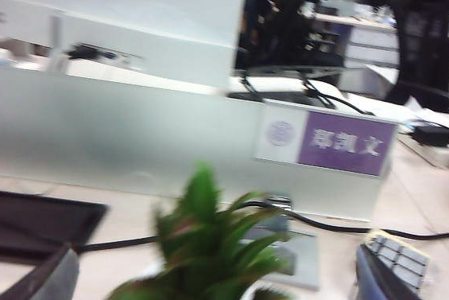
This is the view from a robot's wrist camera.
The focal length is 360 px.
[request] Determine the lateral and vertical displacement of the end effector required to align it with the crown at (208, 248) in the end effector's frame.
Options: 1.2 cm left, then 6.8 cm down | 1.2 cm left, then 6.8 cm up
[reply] 1.2 cm left, then 6.8 cm down
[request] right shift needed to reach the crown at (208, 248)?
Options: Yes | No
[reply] No
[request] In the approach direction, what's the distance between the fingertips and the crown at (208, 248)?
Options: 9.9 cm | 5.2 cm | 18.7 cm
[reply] 5.2 cm
